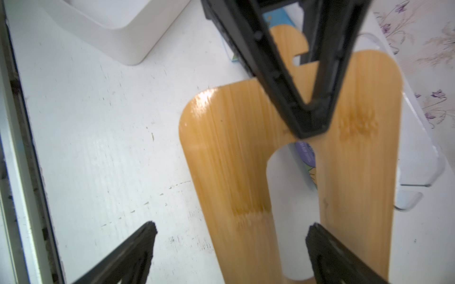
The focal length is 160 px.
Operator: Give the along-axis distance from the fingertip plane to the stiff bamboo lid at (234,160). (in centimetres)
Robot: 1.1 cm.
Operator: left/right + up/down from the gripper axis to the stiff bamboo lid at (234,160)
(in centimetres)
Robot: Right: 0.3 cm / up: 4.0 cm.
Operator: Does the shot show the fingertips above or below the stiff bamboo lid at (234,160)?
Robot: Below.
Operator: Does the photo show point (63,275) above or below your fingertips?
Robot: Below.
